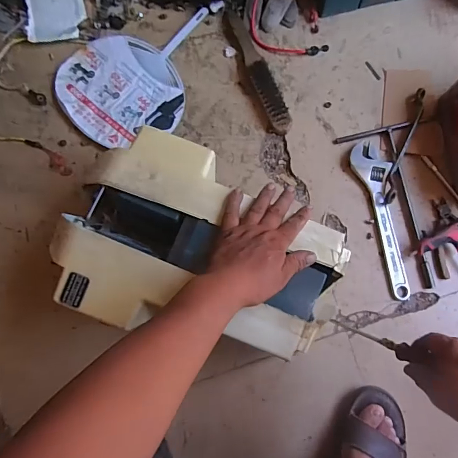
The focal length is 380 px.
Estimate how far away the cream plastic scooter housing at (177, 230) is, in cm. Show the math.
Edge pixels: (60, 221), (316, 331)
Actual size parallel to the image plane ≈ 41.5 cm
Size in the image = √((316 − 60)² + (331 − 221)²) = 279 px
Depth = focal length × actual size ÷ size in the image = 380 × 41.5 ÷ 279 = 56.5 cm
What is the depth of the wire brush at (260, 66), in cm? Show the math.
Edge pixels: (229, 10), (286, 133)
Actual size parallel to the image plane ≈ 24.8 cm
Size in the image = √((286 − 229)² + (133 − 10)²) = 136 px
Depth = focal length × actual size ÷ size in the image = 380 × 24.8 ÷ 136 = 69.3 cm
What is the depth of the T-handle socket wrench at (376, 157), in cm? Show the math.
Edge pixels: (400, 123), (425, 289)
Actual size parallel to the image plane ≈ 30.0 cm
Size in the image = √((425 − 400)² + (289 − 123)²) = 168 px
Depth = focal length × actual size ÷ size in the image = 380 × 30.0 ÷ 168 = 67.9 cm
